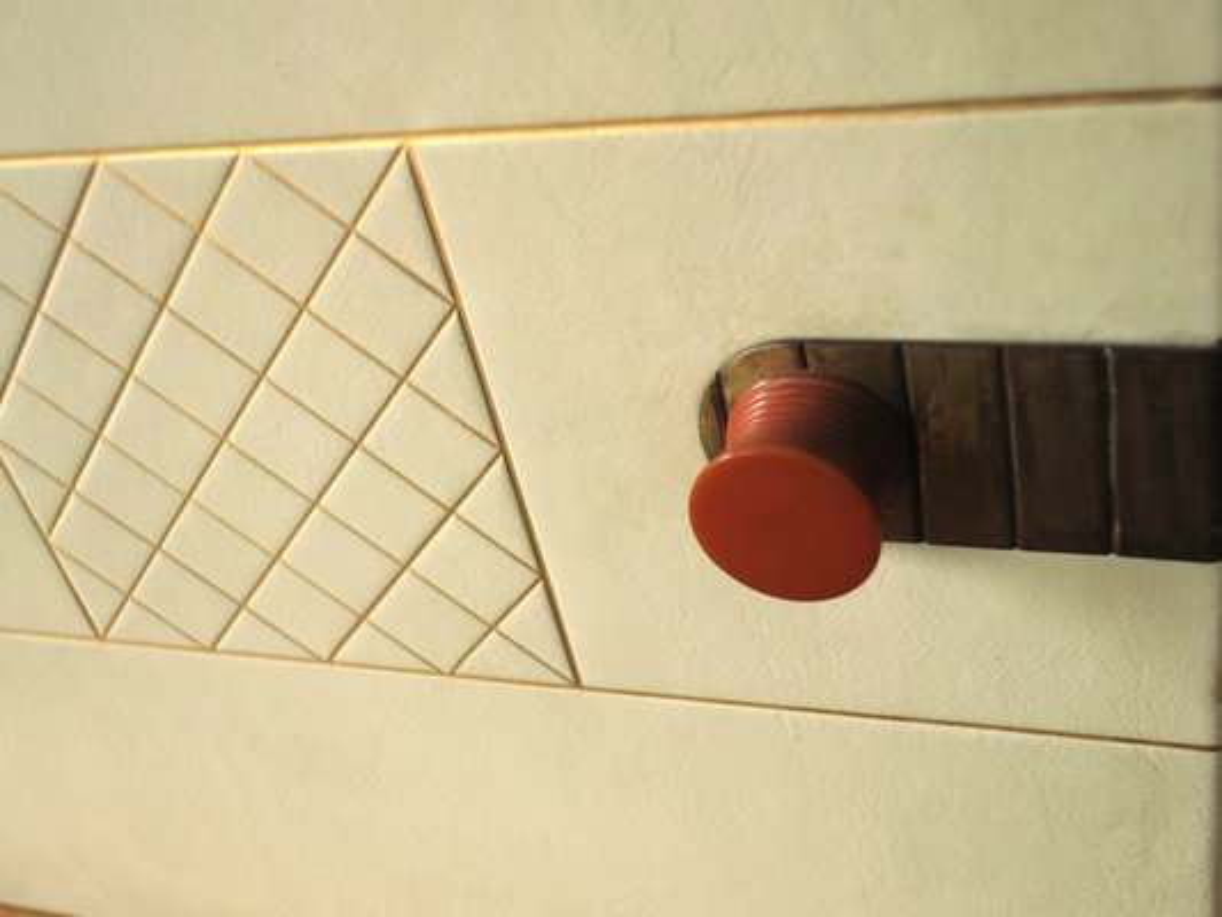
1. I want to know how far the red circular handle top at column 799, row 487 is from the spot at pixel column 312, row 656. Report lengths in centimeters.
12.0
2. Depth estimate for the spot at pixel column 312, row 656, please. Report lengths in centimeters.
32.1
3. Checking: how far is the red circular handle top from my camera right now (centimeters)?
23.3
